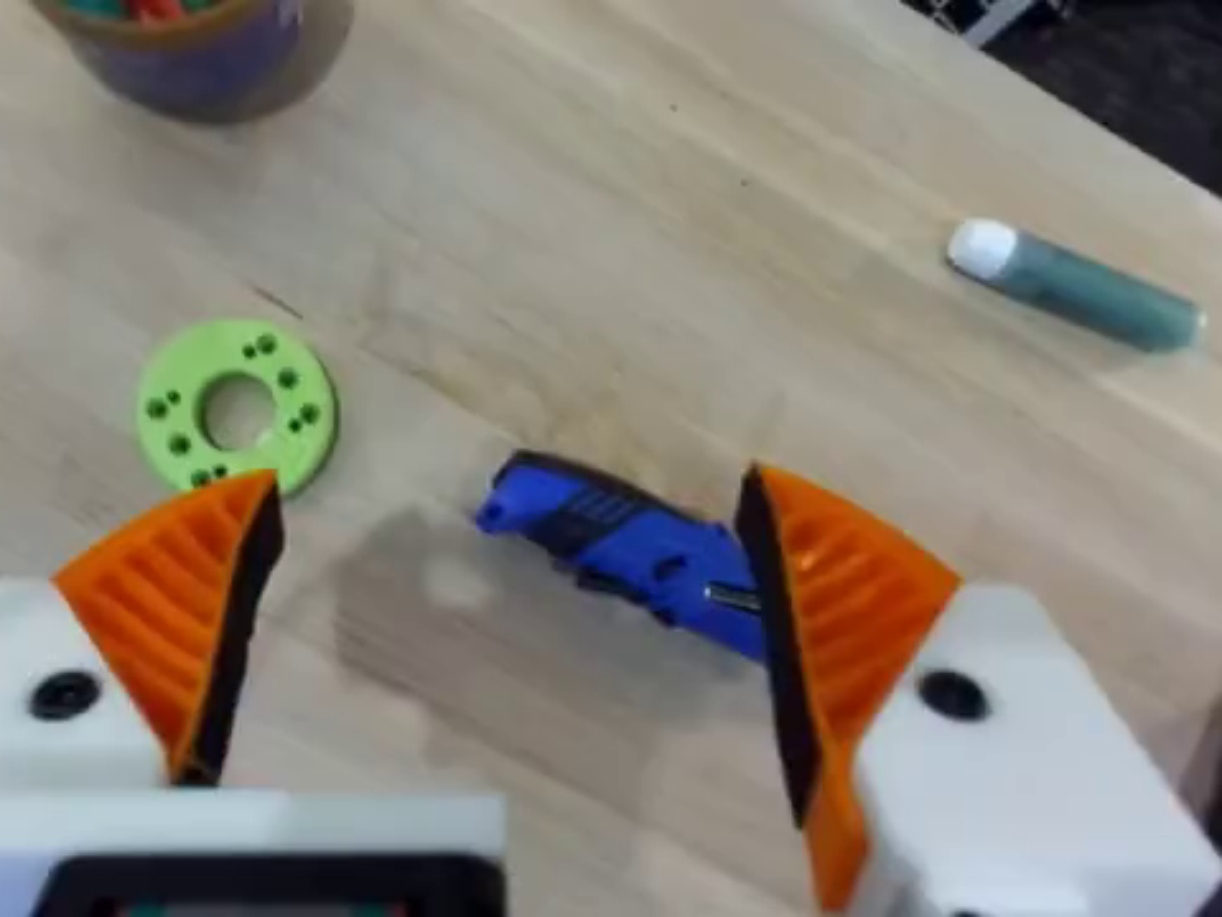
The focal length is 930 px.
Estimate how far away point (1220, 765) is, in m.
0.486
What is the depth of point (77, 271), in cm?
44.6
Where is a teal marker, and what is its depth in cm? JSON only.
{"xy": [1078, 284], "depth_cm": 47.8}
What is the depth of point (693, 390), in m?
0.476
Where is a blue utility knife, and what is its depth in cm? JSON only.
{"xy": [617, 548], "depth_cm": 42.6}
